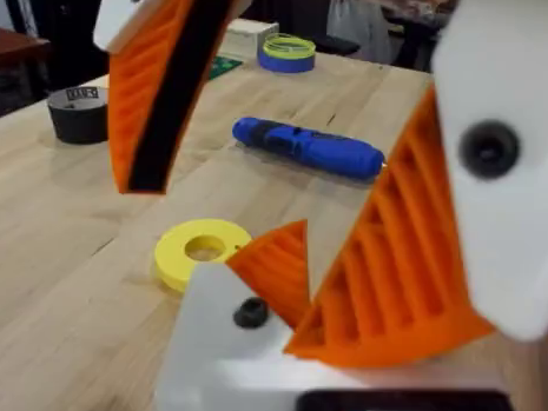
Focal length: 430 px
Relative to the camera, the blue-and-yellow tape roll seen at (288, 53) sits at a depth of 85.2 centimeters.
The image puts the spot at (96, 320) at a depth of 35.0 centimeters.
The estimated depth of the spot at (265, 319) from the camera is 10.2 centimeters.
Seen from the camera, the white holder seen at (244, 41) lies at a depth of 90.1 centimeters.
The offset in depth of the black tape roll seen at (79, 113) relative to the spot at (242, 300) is 45.5 centimeters.
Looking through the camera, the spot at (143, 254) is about 41.5 centimeters away.
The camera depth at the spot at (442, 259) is 9.5 centimeters.
